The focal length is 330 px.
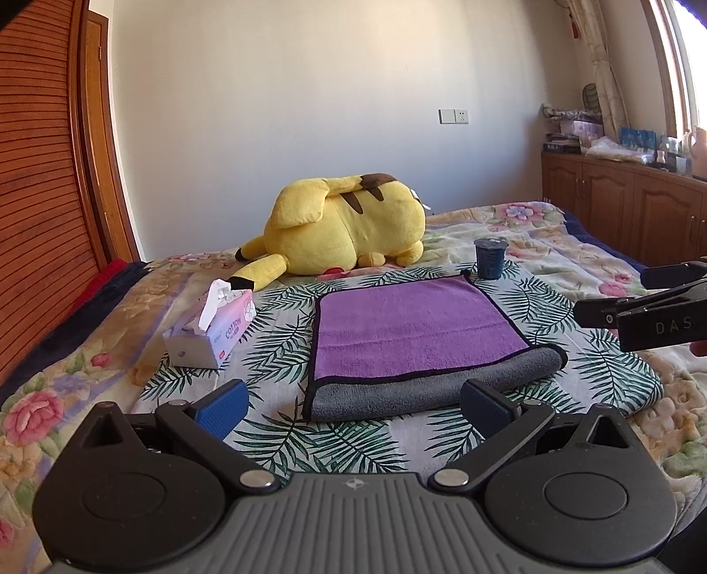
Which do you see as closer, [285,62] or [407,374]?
[407,374]

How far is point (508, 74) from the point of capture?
1.40 metres

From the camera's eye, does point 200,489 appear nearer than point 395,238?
Yes

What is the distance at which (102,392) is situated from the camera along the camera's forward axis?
1.246 ft

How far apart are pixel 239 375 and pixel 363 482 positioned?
38.2 centimetres

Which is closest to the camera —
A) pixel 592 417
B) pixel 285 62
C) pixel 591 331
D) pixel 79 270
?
pixel 592 417

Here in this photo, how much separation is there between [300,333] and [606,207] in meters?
1.55

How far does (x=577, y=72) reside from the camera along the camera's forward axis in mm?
1348

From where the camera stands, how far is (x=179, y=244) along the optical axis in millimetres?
1697

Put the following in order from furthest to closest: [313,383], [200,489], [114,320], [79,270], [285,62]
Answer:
[285,62]
[79,270]
[114,320]
[313,383]
[200,489]

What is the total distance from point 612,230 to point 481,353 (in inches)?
55.05

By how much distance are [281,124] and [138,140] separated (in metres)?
0.85

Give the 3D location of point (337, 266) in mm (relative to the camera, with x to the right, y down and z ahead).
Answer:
(-43, -86, 729)

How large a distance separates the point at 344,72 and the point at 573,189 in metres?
1.35

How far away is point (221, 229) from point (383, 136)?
1.01m

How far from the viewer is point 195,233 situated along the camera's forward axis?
1.68 m

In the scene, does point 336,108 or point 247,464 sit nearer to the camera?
point 247,464

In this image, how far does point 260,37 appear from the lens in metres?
1.23

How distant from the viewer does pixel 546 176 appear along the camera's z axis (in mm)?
1632

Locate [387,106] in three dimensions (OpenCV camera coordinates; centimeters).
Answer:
(16.0, -103.3, 147.8)

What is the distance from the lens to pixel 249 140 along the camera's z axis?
1492mm

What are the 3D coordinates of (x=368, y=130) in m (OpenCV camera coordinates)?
(0.062, -0.909, 1.531)

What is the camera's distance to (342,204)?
729 mm
